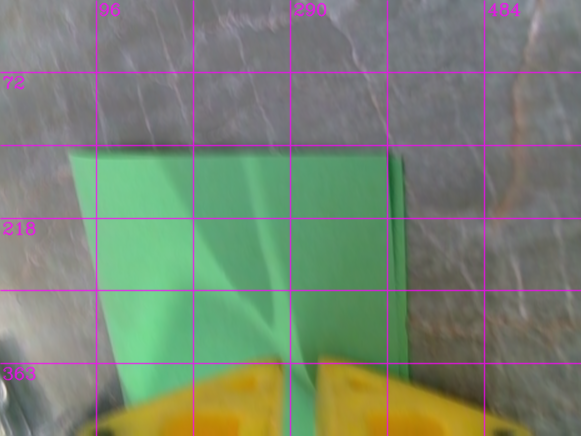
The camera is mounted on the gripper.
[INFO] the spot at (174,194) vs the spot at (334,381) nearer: spot at (334,381)
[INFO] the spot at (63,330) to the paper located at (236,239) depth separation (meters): 0.086
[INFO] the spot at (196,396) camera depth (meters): 0.076
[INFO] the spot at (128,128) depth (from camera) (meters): 0.120
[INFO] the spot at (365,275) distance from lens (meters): 0.080
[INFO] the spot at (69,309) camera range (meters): 0.174
